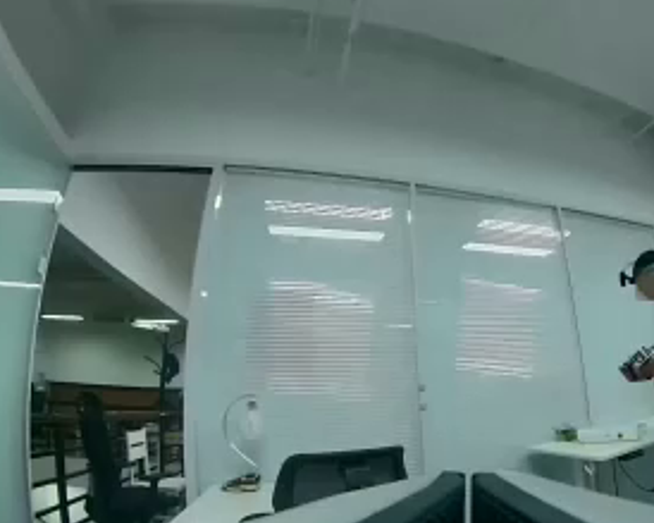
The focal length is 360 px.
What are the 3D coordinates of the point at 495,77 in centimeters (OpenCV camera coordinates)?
(113.8, -140.8, 234.4)

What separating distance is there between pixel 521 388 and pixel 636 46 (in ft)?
7.875

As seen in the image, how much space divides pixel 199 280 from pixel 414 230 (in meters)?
1.121

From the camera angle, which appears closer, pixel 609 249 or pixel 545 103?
pixel 609 249

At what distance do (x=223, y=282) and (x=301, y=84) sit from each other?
4.164ft

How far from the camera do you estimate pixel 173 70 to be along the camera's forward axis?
87.74 inches

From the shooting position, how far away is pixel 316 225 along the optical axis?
76.18 inches

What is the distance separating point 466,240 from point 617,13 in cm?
175.0

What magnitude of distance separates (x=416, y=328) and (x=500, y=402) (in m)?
0.605

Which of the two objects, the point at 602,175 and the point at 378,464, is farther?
the point at 602,175

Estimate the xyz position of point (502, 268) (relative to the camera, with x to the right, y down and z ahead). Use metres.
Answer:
(0.977, 0.027, 1.875)

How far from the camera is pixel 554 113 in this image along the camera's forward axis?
2280mm

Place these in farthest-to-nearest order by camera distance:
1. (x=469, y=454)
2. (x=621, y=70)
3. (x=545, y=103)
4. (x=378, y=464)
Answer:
1. (x=545, y=103)
2. (x=621, y=70)
3. (x=469, y=454)
4. (x=378, y=464)

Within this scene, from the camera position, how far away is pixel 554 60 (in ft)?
6.555

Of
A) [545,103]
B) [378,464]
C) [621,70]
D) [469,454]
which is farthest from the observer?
[545,103]

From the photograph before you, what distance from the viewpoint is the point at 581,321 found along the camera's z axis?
1.779 m

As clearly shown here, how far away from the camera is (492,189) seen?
6.582 ft

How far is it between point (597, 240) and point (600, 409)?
116.4 centimetres

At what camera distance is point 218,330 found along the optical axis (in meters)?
1.769

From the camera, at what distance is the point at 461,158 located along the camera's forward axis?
2093 millimetres

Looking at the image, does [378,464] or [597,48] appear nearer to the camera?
[378,464]

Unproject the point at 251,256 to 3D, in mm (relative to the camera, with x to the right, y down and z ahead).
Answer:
(-372, -25, 1883)

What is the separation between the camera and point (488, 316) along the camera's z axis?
5.852ft
